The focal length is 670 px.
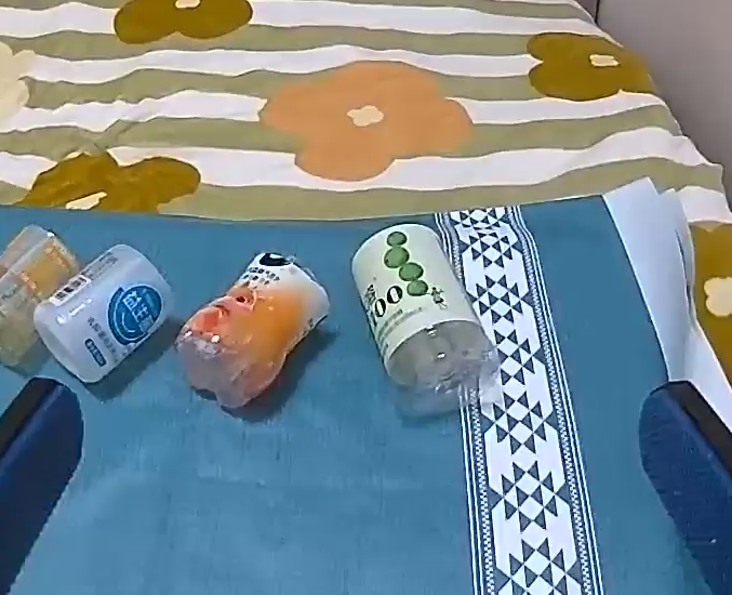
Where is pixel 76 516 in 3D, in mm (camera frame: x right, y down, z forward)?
(-160, 128, 335)

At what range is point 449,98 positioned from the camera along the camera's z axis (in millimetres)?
920

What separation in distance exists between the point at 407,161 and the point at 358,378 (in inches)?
18.99

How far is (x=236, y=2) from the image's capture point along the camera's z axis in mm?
1072

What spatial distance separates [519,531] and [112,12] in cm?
110.4

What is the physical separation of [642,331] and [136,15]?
1.009 meters

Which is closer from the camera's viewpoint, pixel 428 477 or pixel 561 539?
pixel 561 539

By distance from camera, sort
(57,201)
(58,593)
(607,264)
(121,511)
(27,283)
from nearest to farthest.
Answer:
1. (58,593)
2. (121,511)
3. (27,283)
4. (607,264)
5. (57,201)

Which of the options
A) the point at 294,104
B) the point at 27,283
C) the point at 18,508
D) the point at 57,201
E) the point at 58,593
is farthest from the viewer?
the point at 294,104

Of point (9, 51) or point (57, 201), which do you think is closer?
point (57, 201)

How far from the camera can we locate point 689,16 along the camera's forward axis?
3.332ft

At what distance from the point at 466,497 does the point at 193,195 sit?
22.01 inches

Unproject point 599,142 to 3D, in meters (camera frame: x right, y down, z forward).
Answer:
(0.310, -0.198, 0.824)

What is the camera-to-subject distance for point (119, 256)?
38.7 centimetres

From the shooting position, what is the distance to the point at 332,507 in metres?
0.352

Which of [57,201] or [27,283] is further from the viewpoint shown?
[57,201]

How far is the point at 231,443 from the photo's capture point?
37.5 cm

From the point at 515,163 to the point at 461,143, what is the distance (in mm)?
80

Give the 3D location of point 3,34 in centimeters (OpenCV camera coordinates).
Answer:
(-68.0, -46.9, 103.4)

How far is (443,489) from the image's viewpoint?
0.360m

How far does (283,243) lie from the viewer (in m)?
0.485

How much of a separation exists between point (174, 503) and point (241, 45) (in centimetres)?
83.4

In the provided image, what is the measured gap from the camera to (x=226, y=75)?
94.6cm
